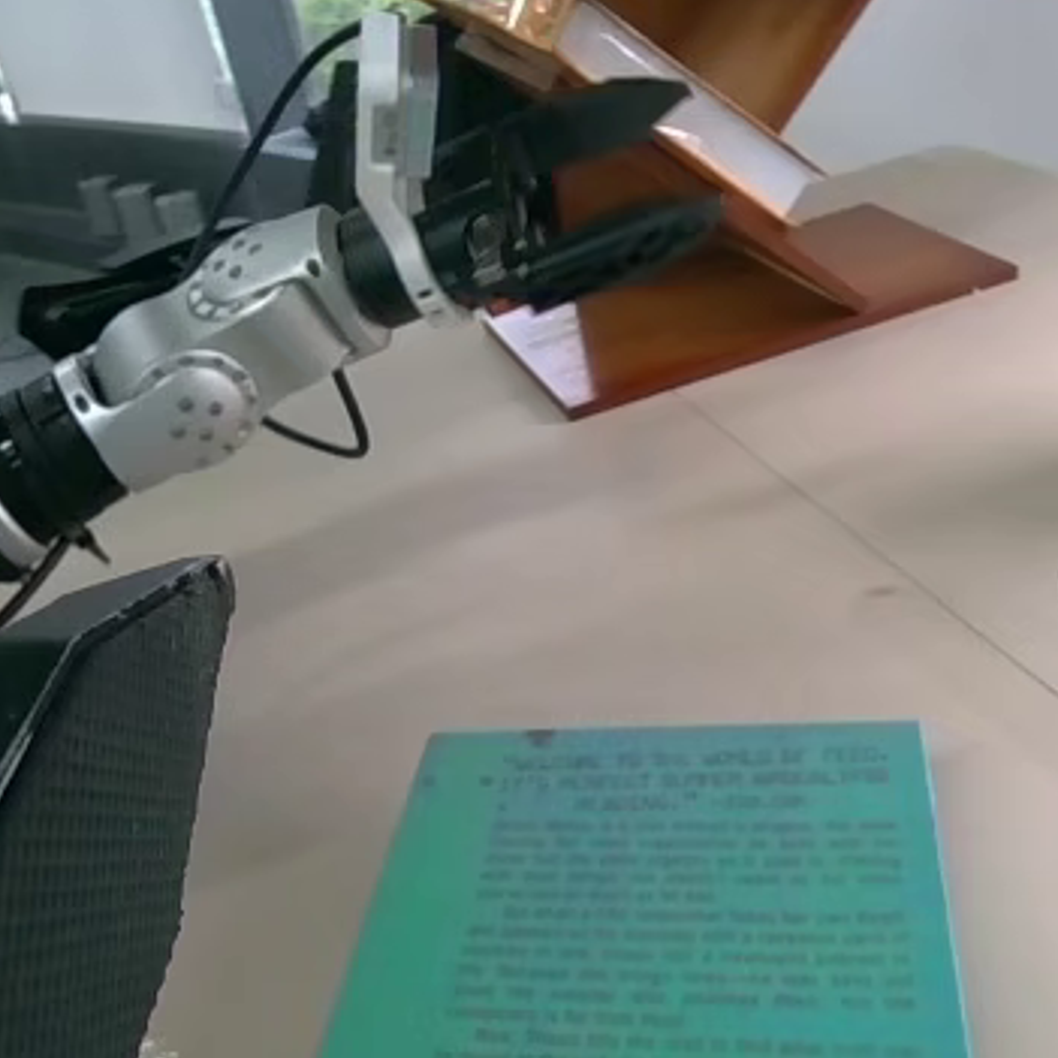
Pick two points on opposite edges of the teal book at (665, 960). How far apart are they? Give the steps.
Physical span ≈ 15.2 cm
Opposite edges: (354, 960), (954, 960)
Span in pixels = 954 - 354 = 600 px
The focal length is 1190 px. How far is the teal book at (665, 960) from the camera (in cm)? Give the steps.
Depth = focal length × physical span / span in pixels = 1190 × 15.2 / 600 = 30.1 cm
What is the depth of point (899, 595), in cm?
44.3
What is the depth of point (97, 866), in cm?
7.3
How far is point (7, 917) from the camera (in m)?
0.062
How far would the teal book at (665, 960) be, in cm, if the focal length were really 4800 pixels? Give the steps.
Depth = focal length × physical span / span in pixels = 4800 × 15.2 / 600 = 121.6 cm
